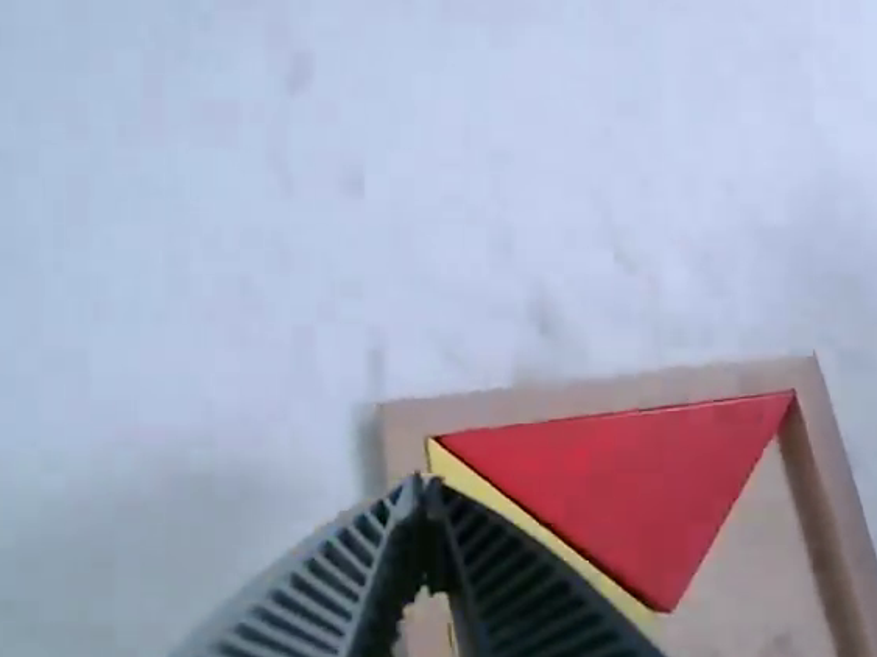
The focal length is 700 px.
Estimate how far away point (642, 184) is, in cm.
19.8
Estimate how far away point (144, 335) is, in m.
0.164
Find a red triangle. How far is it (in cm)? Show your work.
Position in the image: (630, 475)
Endpoints: (614, 413), (638, 598)
Size in the image = √((638 − 614)² + (598 − 413)²) = 187 px
Real size ≈ 4.2 cm
Depth = focal length × real size / size in the image = 700 × 4.2 / 187 = 15.7 cm
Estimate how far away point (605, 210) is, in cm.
19.4
